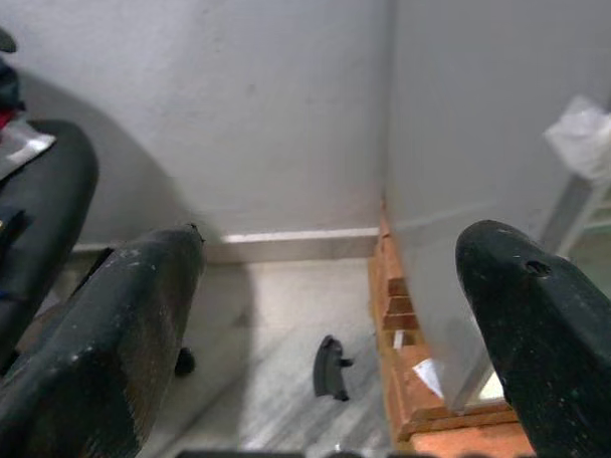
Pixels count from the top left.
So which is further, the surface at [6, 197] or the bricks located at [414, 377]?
The bricks located at [414, 377] is further.
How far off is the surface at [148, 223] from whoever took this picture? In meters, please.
The camera is 0.923 m from the surface at [148, 223].
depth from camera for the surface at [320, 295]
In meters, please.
That's 0.934 m.
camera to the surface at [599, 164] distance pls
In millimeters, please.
About 213 mm.
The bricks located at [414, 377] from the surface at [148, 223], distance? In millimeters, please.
~650 mm
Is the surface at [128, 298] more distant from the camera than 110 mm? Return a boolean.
False
